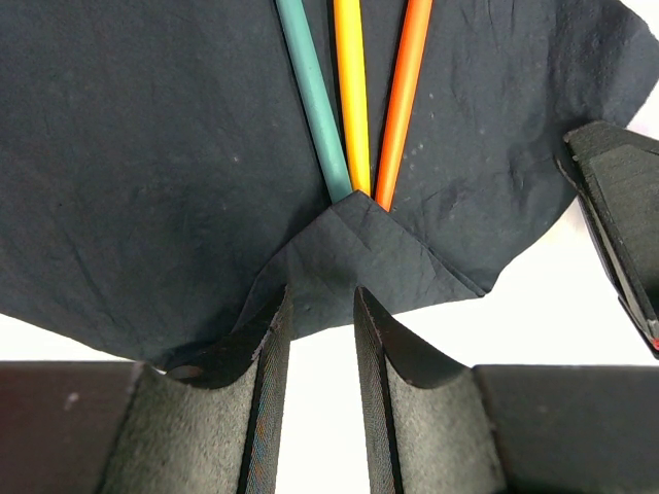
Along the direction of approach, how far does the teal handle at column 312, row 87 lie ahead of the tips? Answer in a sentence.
The forward offset of the teal handle at column 312, row 87 from the gripper's fingertips along the gripper's axis is 1.4 inches.

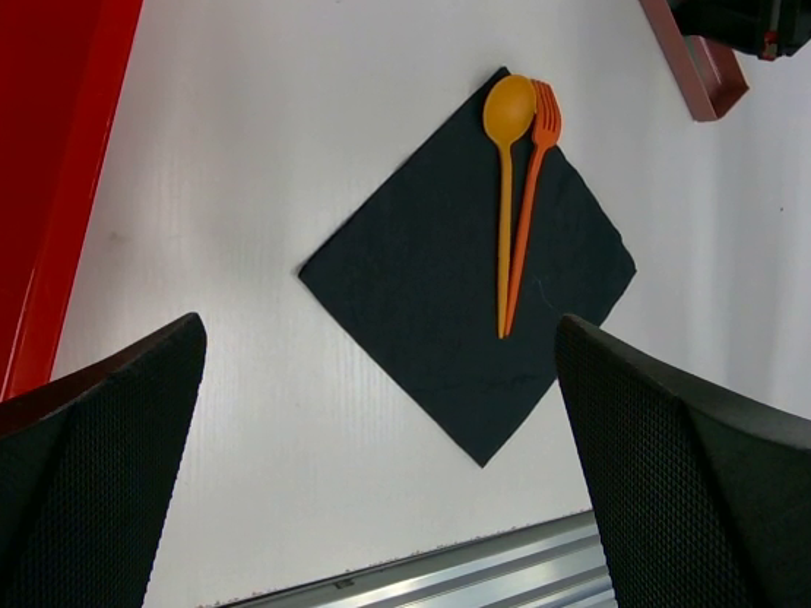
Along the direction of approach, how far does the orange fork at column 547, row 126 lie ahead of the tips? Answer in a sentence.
The forward offset of the orange fork at column 547, row 126 from the gripper's fingertips along the gripper's axis is 9.2 inches.

